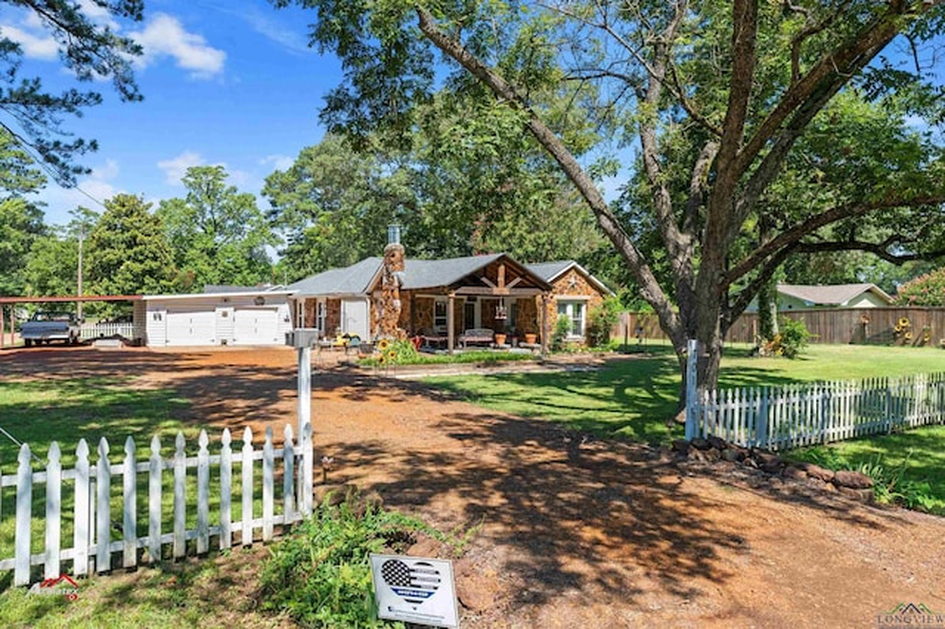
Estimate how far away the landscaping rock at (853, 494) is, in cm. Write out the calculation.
Endpoints: (837, 490), (874, 491)
True size ≈ 38.5 cm
Size in pixels = sqrt((874 - 837)^2 + (491 - 490)^2) = 37 px
Focal length ≈ 590 px
Depth = focal length * true size / size in pixels = 590 * 38.5 / 37 = 613.9 cm
